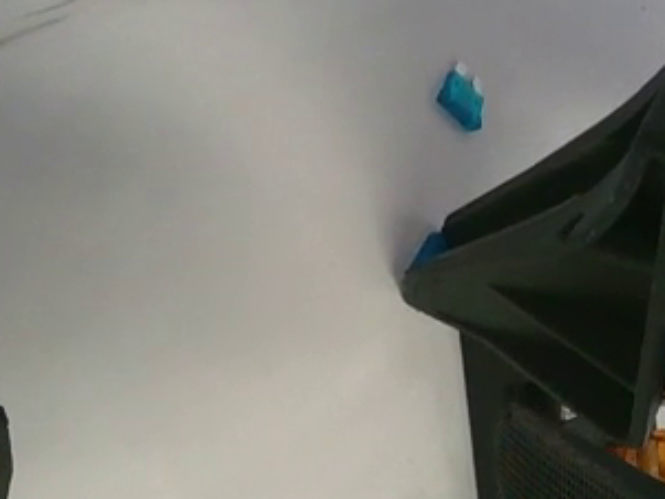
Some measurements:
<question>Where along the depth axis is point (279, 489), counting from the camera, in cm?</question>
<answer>23.2 centimetres</answer>
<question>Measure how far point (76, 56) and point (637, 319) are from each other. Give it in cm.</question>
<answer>14.8 centimetres</answer>
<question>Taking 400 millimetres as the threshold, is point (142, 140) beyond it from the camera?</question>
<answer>no</answer>
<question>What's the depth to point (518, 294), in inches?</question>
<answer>9.2 inches</answer>
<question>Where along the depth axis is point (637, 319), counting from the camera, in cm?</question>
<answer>21.5 centimetres</answer>
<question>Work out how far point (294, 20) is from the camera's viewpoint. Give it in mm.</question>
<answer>251 millimetres</answer>
